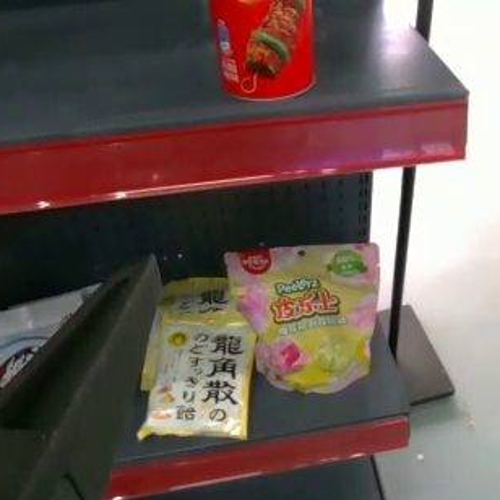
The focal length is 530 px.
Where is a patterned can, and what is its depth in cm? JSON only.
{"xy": [263, 26], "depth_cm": 33.2}
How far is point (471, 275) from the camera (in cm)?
168.1
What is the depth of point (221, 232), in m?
0.788
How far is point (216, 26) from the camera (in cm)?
34.1
